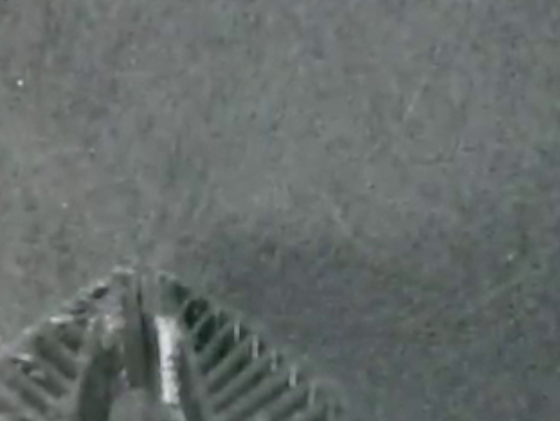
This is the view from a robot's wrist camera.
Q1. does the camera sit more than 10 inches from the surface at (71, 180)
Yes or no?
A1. no

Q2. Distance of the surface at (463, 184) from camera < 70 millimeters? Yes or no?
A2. no

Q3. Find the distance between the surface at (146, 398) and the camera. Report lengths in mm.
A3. Somewhere near 141 millimeters.

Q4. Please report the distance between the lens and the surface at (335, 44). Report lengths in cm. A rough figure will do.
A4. Somewhere near 15 centimeters.

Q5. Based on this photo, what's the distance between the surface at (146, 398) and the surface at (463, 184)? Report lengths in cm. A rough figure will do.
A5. Around 7 centimeters, point to point.

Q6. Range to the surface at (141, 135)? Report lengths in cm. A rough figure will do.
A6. It's about 14 centimeters away.

